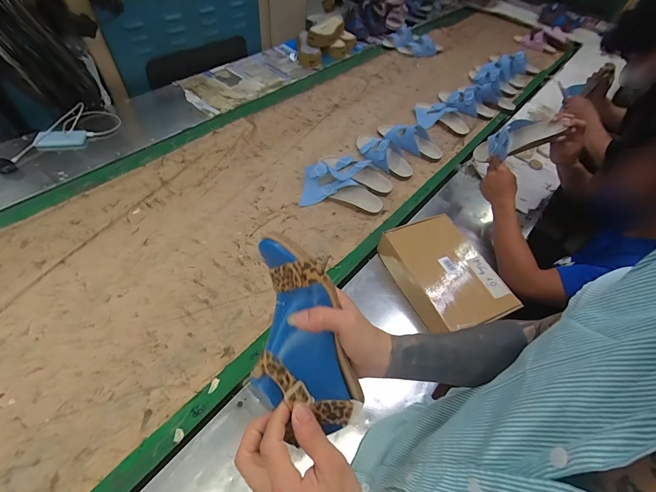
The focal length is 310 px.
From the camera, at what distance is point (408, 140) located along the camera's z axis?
116.2cm

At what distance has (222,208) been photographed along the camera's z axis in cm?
88.8

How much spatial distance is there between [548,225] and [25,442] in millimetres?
1842

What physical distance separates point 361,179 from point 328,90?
2.097 feet

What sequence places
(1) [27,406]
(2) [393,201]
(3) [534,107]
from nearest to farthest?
1. (1) [27,406]
2. (2) [393,201]
3. (3) [534,107]

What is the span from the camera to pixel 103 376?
610 mm

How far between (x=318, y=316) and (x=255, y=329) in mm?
426

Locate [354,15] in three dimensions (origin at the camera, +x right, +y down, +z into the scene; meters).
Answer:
(0.157, -1.367, 1.850)

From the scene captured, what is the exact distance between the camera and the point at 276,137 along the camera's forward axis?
1.135m

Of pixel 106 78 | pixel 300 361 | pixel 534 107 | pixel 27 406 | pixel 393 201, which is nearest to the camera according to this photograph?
pixel 300 361

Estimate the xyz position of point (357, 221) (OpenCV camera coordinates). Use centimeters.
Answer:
(8.6, -7.3, 91.8)

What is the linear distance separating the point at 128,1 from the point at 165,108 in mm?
345

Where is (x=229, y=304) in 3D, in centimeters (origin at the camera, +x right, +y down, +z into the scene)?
(-23.0, 13.7, 73.0)

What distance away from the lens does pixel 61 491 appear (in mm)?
513

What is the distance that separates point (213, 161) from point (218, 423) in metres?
0.770

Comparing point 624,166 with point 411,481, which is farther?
point 624,166

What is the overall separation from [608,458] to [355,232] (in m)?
0.746

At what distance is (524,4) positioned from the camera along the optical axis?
6.889 feet

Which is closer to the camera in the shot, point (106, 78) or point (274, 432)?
point (274, 432)

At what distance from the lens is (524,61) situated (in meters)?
1.769

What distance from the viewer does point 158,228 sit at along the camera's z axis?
0.820m

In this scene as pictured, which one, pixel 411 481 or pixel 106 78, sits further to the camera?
pixel 106 78

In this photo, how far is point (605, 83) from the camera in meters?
1.255
